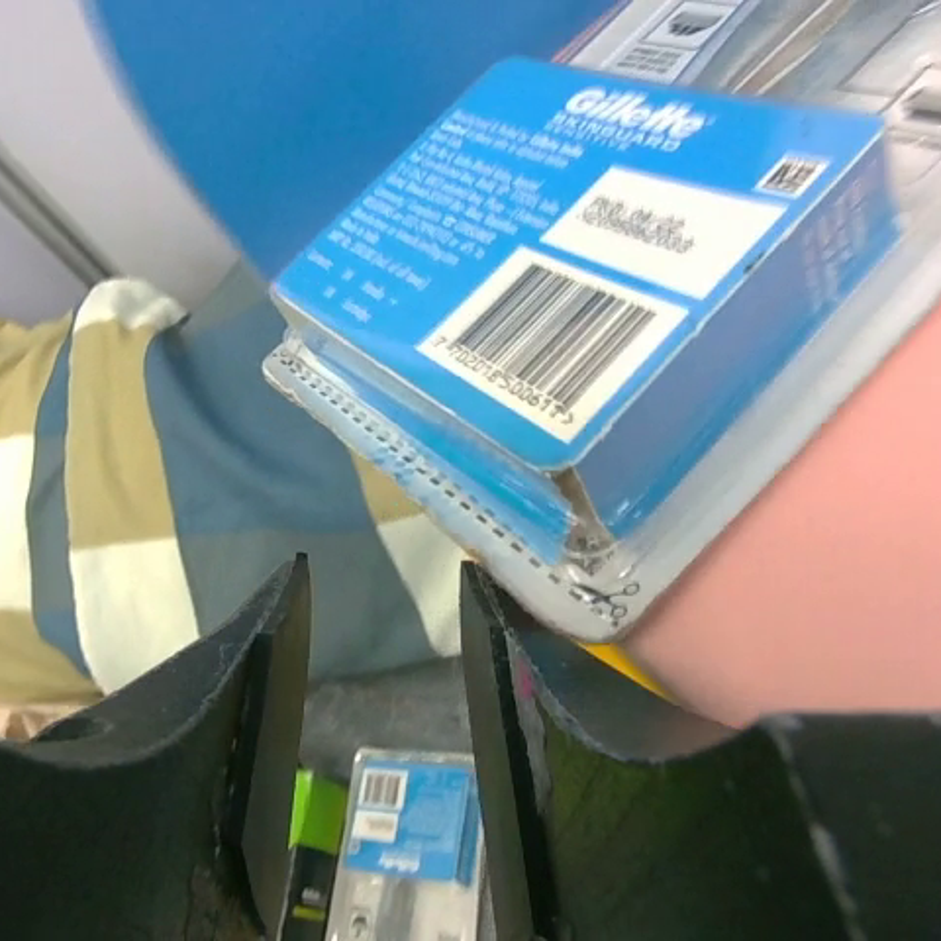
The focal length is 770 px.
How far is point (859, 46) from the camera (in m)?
0.14
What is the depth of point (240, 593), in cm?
52.4
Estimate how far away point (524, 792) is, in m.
0.08
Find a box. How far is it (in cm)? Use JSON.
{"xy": [557, 298], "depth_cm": 12.0}
